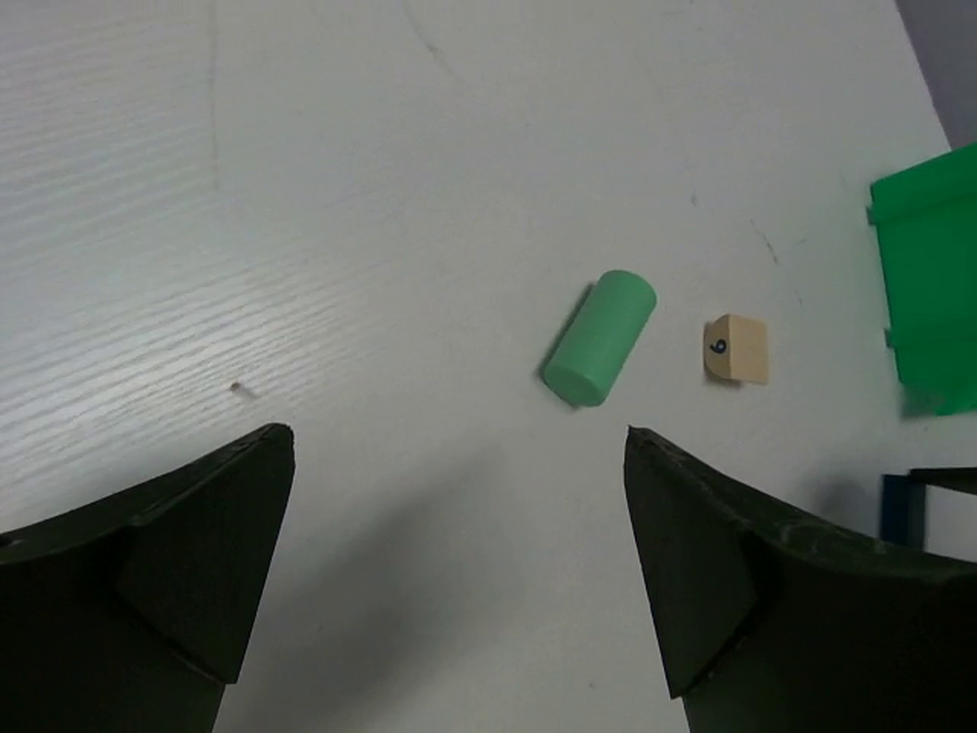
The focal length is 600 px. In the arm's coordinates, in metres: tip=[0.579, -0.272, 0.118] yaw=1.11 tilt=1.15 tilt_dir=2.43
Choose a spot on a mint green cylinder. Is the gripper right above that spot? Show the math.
Mint green cylinder: pixel (585, 365)
Going straight down, the gripper lands at: (349, 457)
Error right in the picture ≈ 0.094 m
Error up in the picture ≈ 0.041 m
Picture right, in the arm's axes = (cos(yaw), sin(yaw)) = (cos(1.11), sin(1.11)) = (0.445, 0.896)
Picture up, in the arm's axes = (-sin(yaw), cos(yaw)) = (-0.896, 0.445)
Move = error right × picture right + error up × picture up = 0.094 × (0.445, 0.896) + 0.041 × (-0.896, 0.445) = (0.005, 0.102) m
Goal = tip + move = (0.579, -0.272) + (0.005, 0.102) = (0.584, -0.170) m
Length of the move = √(0.005² + 0.102²) = 0.102 m
Lined up (within 0.02 m)? 0.102 ≥ 0.02, so no
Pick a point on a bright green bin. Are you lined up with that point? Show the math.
Bright green bin: pixel (924, 206)
Going straight down, the gripper lands at: (349, 457)
Error right in the picture ≈ 0.368 m
Error up in the picture ≈ 0.172 m
Picture right, in the arm's axes = (cos(yaw), sin(yaw)) = (cos(1.11), sin(1.11)) = (0.445, 0.896)
Picture up, in the arm's axes = (-sin(yaw), cos(yaw)) = (-0.896, 0.445)
Move = error right × picture right + error up × picture up = 0.368 × (0.445, 0.896) + 0.172 × (-0.896, 0.445) = (0.010, 0.406) m
Goal = tip + move = (0.579, -0.272) + (0.010, 0.406) = (0.589, 0.134) m
Length of the move = √(0.010² + 0.406²) = 0.406 m
Lined up (within 0.02 m)? 0.406 ≥ 0.02, so no
